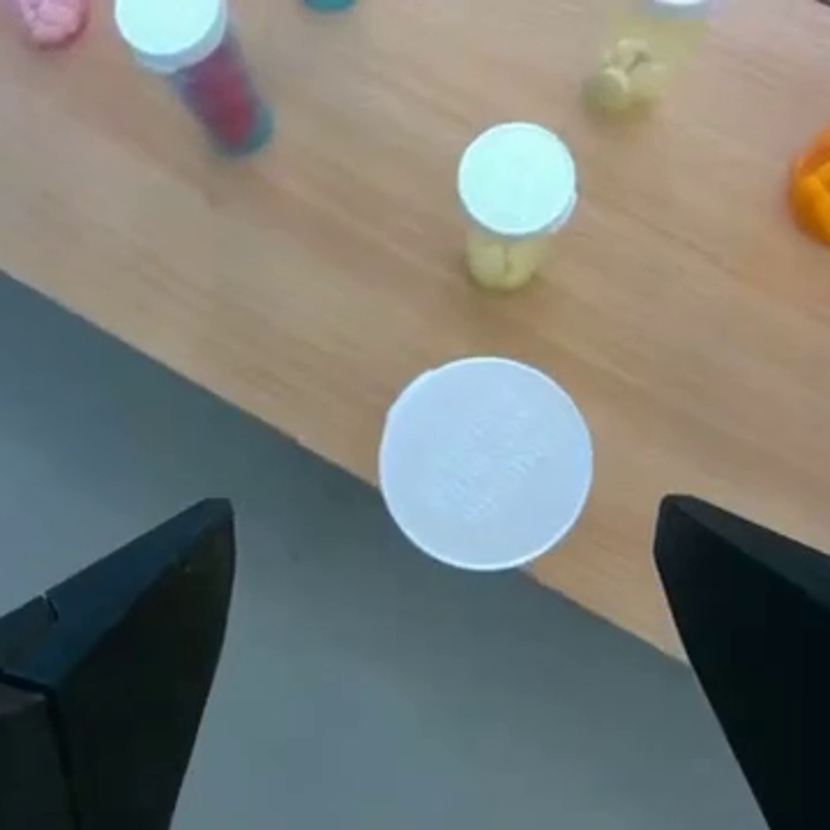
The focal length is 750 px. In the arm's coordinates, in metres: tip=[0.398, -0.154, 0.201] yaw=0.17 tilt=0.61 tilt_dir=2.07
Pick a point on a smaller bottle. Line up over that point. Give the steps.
Smaller bottle: at (512, 194)
Spot straight below the gripper: (489, 549)
Gap right in the picture ≈ 0.008 m
Gap up in the picture ≈ 0.077 m
Picture right, in the arm's axes = (cos(yaw), sin(yaw)) = (cos(0.17), sin(0.17)) = (0.986, 0.169)
Picture up, in the arm's axes = (-sin(yaw), cos(yaw)) = (-0.169, 0.986)
Move = gap right × picture right + gap up × picture up = 0.008 × (0.986, 0.169) + 0.077 × (-0.169, 0.986) = (-0.005, 0.077) m
New position = tip + move = (0.398, -0.154) + (-0.005, 0.077) = (0.393, -0.077) m
Length of the move = √((-0.005)² + 0.077²) = 0.077 m
Lined up to begin with (within 0.02 m)? 0.077 ≥ 0.02, so no
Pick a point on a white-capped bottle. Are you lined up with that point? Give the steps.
White-capped bottle: at (487, 464)
Spot straight below the gripper: (489, 549)
Gap right in the picture ≈ 0.001 m
Gap up in the picture ≈ 0.017 m
Picture right, in the arm's axes = (cos(yaw), sin(yaw)) = (cos(0.17), sin(0.17)) = (0.986, 0.169)
Picture up, in the arm's axes = (-sin(yaw), cos(yaw)) = (-0.169, 0.986)
Move = gap right × picture right + gap up × picture up = 0.001 × (0.986, 0.169) + 0.017 × (-0.169, 0.986) = (-0.002, 0.017) m
New position = tip + move = (0.398, -0.154) + (-0.002, 0.017) = (0.396, -0.137) m
Length of the move = √((-0.002)² + 0.017²) = 0.017 m
Lined up (within 0.02 m)? 0.017 < 0.02, so yes
